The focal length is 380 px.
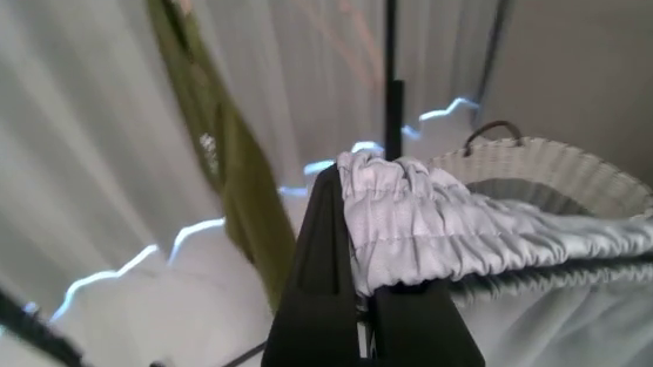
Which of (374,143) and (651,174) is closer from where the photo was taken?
(651,174)

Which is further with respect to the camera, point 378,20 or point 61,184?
point 378,20

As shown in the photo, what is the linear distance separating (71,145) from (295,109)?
712 mm

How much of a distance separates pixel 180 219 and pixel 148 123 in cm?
41.6

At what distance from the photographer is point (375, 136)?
66.69 inches

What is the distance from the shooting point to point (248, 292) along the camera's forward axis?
124.8cm

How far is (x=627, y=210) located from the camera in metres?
0.87

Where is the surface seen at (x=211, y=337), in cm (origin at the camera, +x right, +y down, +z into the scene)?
(-34.9, 47.0, 114.7)

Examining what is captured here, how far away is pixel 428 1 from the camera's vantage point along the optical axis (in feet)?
4.67

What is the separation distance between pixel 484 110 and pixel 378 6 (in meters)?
0.72

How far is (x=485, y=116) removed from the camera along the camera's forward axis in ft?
5.64

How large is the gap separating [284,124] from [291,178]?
0.26 metres

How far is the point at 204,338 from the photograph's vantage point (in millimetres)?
1146

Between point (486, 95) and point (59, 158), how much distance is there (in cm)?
162.5

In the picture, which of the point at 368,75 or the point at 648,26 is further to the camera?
the point at 368,75

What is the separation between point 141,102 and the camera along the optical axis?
3.558 feet

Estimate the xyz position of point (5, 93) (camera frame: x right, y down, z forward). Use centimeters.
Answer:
(-78.7, -22.2, 90.1)

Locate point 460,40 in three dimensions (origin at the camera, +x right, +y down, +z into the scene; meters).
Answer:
(0.578, -0.617, 1.658)

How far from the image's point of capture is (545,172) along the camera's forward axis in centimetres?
100.3

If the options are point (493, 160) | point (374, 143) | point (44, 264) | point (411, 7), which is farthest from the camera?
point (374, 143)

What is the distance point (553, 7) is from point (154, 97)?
1.35 metres

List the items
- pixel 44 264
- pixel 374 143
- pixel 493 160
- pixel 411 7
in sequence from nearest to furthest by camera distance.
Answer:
pixel 493 160 < pixel 44 264 < pixel 411 7 < pixel 374 143

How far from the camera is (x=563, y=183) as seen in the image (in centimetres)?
98.7
